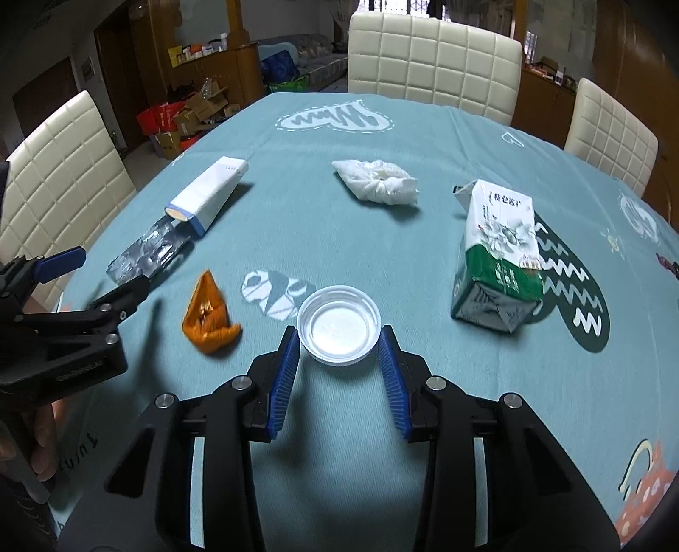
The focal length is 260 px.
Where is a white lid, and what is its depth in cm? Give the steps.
Pixel: (338, 325)
Edge pixels: (322, 288), (357, 361)
Span in pixels = sqrt((357 - 322)**2 + (361 - 288)**2) = 81 px
Actual span ~ 4.1 cm
Depth = focal length * actual span / span in pixels = 260 * 4.1 / 81 = 13.2 cm
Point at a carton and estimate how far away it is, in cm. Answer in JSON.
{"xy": [498, 255], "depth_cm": 13.0}
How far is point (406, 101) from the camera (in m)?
0.40
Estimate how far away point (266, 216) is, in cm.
20.5
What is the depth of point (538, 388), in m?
0.12
